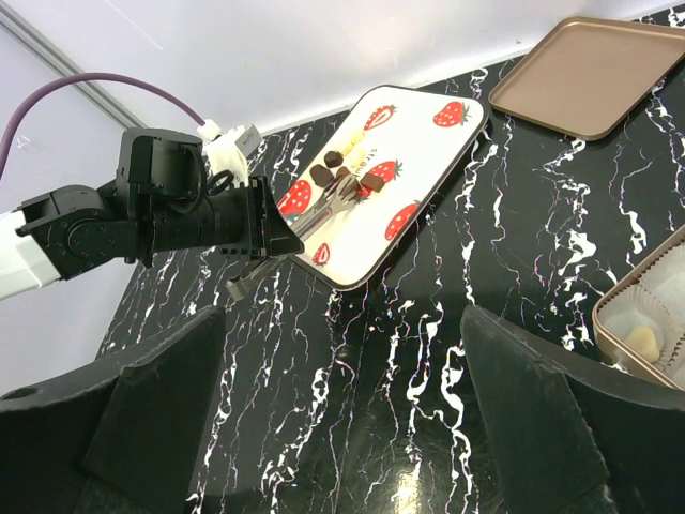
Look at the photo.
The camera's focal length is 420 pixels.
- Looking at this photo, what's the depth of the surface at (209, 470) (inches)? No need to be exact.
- 22 inches
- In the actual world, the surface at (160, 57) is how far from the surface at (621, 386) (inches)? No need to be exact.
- 37 inches
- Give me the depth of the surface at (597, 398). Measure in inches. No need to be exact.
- 3 inches
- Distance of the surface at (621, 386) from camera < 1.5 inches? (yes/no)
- No
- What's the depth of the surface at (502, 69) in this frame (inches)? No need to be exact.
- 26 inches
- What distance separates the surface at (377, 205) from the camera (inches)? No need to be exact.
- 25 inches
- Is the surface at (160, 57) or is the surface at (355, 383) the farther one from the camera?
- The surface at (160, 57)
